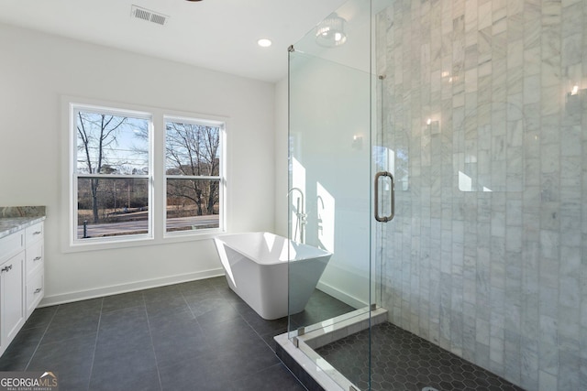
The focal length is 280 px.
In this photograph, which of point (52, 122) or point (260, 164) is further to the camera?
point (260, 164)

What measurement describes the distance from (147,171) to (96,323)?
5.69 ft

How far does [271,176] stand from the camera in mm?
4211

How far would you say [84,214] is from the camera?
314cm

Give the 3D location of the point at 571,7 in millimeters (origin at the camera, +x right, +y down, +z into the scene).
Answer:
(1460, -986, 1469)

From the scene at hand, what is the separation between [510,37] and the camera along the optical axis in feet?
5.63

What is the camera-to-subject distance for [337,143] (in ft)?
6.86

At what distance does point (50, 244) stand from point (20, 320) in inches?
37.4

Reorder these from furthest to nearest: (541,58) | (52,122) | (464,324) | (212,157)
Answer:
1. (212,157)
2. (52,122)
3. (464,324)
4. (541,58)

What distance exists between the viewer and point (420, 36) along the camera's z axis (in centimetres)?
223

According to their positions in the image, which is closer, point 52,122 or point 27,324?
point 27,324

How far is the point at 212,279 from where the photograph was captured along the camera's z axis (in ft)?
11.9

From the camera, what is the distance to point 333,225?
210cm

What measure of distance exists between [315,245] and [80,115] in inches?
118

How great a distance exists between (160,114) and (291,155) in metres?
1.94

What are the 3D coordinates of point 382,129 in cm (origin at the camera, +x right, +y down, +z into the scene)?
(80, -59, 250)

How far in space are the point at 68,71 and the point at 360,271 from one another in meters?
3.51

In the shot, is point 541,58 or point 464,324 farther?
point 464,324

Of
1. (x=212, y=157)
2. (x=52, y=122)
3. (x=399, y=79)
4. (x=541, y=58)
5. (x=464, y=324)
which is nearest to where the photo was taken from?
(x=541, y=58)

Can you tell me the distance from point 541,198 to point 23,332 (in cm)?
385

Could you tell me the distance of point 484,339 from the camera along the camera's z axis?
1.87 m

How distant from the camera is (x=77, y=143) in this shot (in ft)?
10.1

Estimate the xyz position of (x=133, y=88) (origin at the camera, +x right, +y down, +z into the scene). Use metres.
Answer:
(-1.85, -1.24, 3.24)
